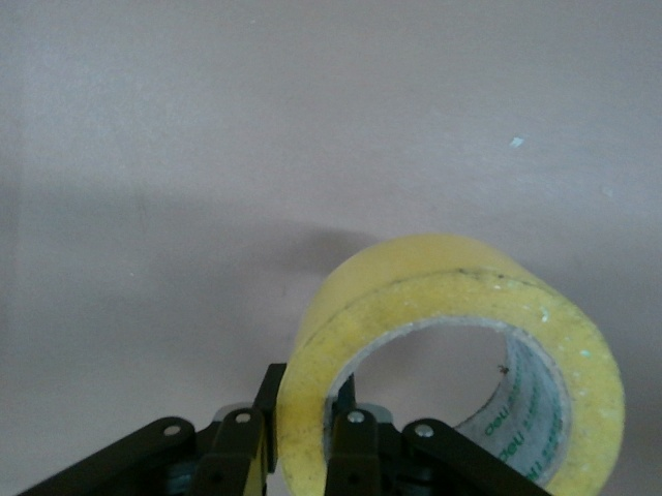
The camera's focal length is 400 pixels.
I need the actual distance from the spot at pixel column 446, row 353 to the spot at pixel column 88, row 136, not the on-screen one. Around 10.2 inches
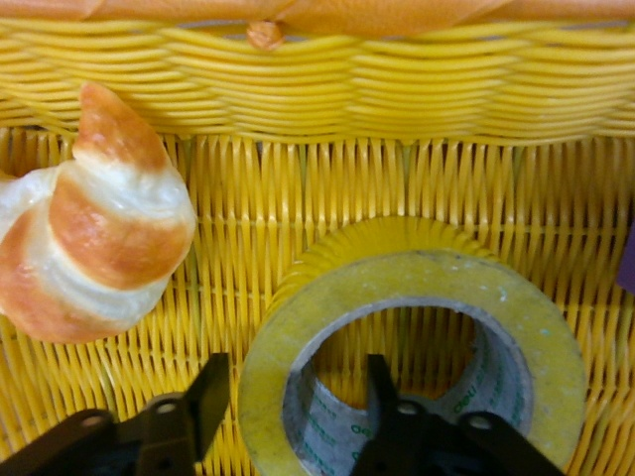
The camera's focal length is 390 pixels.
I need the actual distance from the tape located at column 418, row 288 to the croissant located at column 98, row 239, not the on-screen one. Around 3.8 inches
